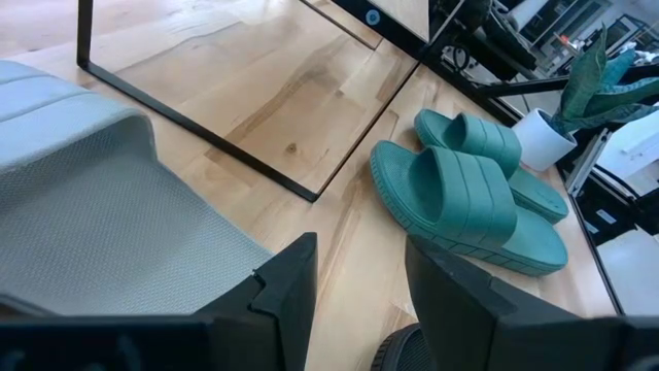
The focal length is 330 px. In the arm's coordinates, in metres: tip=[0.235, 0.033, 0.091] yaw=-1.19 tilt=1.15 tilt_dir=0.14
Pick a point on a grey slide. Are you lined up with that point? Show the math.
Grey slide: at (119, 246)
Spot straight below the gripper: (264, 335)
Gap right in the image ~ -0.079 m
Gap up in the image ~ 0.027 m
Image right, in the arm's axes = (cos(yaw), sin(yaw)) = (cos(-1.19), sin(-1.19)) = (0.372, -0.928)
Image up, in the arm's axes = (-sin(yaw), cos(yaw)) = (0.928, 0.372)
Move = gap right * image right + gap up * image up = -0.079 * (0.372, -0.928) + 0.027 * (0.928, 0.372) = (-0.004, 0.083) m
Goal = tip + move = (0.235, 0.033) + (-0.004, 0.083) = (0.231, 0.116) m
Distance to move = sqrt((-0.004)**2 + 0.083**2) = 0.083 m
Lined up (within 0.02 m)? 0.083 >= 0.02, so no
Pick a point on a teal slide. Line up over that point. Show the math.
Teal slide: at (443, 186)
Spot straight below the gripper: (264, 335)
Gap right in the image ~ 0.131 m
Gap up in the image ~ 0.136 m
Image right, in the arm's axes = (cos(yaw), sin(yaw)) = (cos(-1.19), sin(-1.19)) = (0.372, -0.928)
Image up, in the arm's axes = (-sin(yaw), cos(yaw)) = (0.928, 0.372)
Move = gap right * image right + gap up * image up = 0.131 * (0.372, -0.928) + 0.136 * (0.928, 0.372) = (0.175, -0.071) m
Goal = tip + move = (0.235, 0.033) + (0.175, -0.071) = (0.410, -0.038) m
Distance to move = sqrt(0.175**2 + (-0.071)**2) = 0.189 m
Lined up before the move (within 0.02 m)? 0.189 >= 0.02, so no
